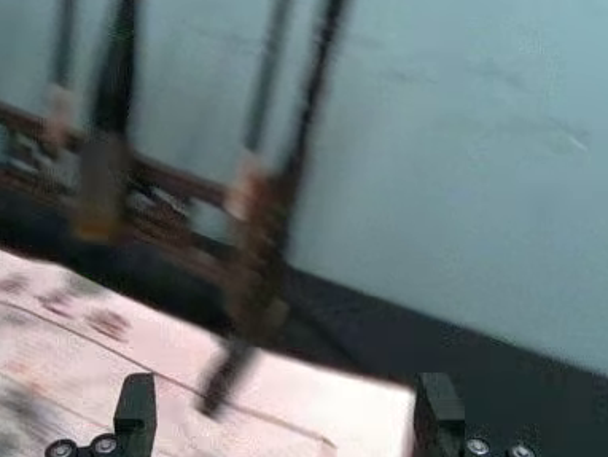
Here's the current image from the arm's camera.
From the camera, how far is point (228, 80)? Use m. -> ~0.455 m
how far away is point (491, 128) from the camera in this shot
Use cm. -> ~41.8 cm
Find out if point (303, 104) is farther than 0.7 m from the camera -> No
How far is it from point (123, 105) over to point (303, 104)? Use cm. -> ~9.5 cm
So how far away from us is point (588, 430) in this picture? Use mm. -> ~399 mm
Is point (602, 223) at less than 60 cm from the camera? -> Yes
